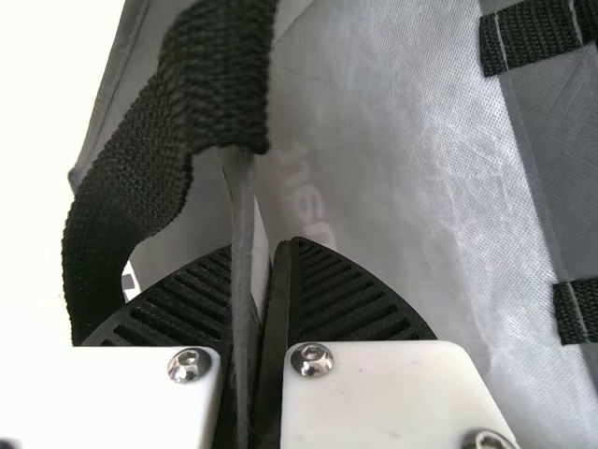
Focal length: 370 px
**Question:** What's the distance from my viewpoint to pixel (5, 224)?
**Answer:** 362 mm

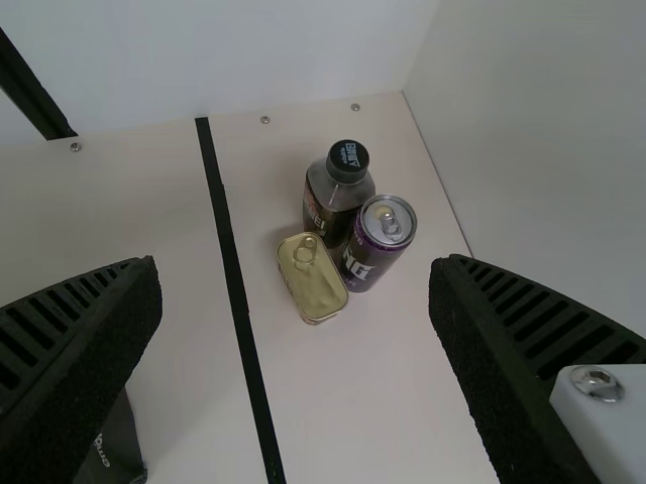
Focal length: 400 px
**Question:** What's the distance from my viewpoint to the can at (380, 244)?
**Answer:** 363 mm

